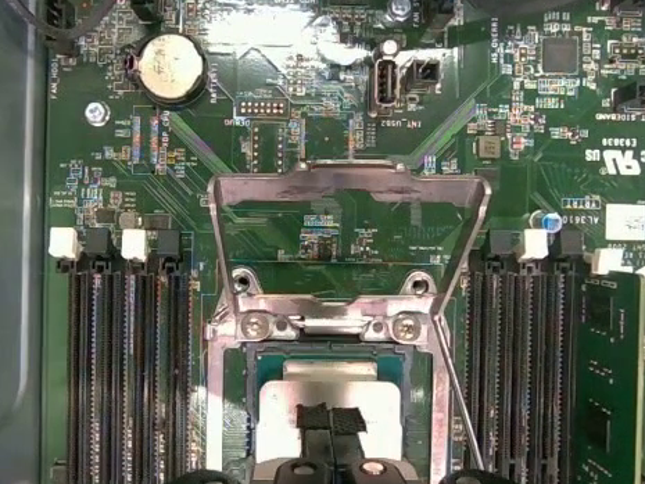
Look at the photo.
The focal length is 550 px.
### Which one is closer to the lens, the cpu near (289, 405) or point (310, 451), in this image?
Point (310, 451) is nearer the lens.

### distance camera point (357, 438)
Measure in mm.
It's roughly 141mm from the lens.

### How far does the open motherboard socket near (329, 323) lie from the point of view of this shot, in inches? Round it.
Somewhere near 7in.

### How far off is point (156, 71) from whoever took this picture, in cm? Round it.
16cm, roughly.

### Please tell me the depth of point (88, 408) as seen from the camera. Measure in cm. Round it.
It's roughly 17cm from the lens.

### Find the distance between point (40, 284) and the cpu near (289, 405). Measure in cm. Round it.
~9cm

